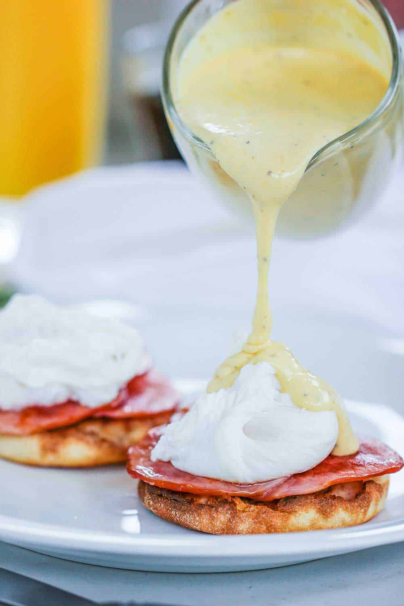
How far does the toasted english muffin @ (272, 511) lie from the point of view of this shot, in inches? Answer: The depth is 16.4 inches.
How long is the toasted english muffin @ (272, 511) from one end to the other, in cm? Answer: It comes to about 8.5 centimetres.
